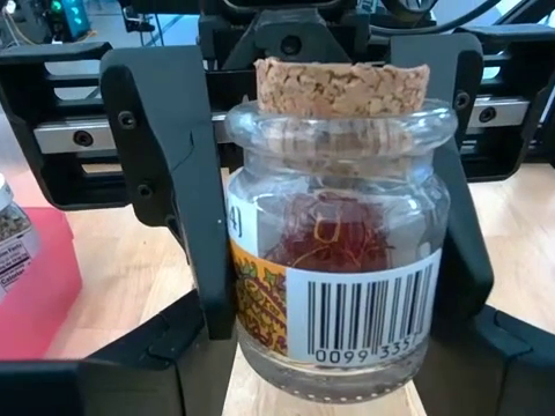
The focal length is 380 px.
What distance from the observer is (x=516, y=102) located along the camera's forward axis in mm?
135

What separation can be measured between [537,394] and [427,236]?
27mm

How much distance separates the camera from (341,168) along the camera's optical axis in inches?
2.40

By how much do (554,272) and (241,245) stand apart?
337mm

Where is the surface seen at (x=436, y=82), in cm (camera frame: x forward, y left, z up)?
(10.5, -4.4, 3.5)

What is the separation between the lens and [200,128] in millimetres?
95

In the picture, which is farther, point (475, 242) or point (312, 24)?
point (312, 24)

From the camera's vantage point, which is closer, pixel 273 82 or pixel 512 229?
pixel 273 82

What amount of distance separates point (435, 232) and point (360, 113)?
0.082ft

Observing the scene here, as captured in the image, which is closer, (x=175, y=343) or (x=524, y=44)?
(x=175, y=343)

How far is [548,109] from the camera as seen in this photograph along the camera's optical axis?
1.376 ft

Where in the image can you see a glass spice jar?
[331,266]

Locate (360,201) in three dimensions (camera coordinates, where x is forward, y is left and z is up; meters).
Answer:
(0.062, -0.014, 0.001)

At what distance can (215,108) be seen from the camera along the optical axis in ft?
0.432

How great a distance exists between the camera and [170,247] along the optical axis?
34.1 centimetres

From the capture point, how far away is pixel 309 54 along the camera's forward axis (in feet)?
0.400

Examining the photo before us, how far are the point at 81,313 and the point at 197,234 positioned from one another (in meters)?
0.260

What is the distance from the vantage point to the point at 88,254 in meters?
0.336
